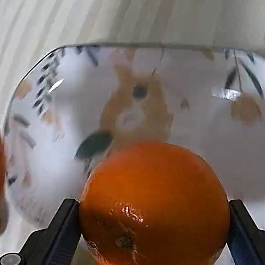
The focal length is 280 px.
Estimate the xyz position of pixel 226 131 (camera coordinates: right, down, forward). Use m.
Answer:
(0.062, -0.001, 0.181)

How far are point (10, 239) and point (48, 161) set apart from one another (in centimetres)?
11.3

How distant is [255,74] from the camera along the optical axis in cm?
16.4

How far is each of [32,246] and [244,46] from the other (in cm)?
18.6

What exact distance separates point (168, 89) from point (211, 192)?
121 mm

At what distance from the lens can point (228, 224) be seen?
0.098m

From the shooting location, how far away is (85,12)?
274 mm

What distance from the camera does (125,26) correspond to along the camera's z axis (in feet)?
0.806

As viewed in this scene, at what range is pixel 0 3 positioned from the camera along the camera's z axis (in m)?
0.374

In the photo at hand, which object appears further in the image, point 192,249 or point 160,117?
point 160,117

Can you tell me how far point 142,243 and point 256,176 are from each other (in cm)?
10.8

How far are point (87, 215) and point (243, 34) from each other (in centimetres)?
16.9

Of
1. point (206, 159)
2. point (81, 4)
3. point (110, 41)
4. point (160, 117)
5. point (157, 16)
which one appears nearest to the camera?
point (206, 159)

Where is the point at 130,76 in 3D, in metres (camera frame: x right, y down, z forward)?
(-0.002, -0.043, 0.218)

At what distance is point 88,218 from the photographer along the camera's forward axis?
10.2 cm

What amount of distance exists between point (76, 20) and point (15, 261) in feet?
0.851

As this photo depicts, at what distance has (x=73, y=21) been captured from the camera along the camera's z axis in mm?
281

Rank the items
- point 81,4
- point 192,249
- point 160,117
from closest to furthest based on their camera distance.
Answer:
point 192,249
point 160,117
point 81,4

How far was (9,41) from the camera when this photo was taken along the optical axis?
1.101ft

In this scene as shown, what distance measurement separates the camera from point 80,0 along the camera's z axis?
0.922ft

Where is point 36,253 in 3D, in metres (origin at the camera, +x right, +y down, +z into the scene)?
(-0.029, 0.036, 0.076)

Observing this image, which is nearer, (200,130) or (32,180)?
(200,130)

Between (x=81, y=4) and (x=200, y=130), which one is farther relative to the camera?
(x=81, y=4)
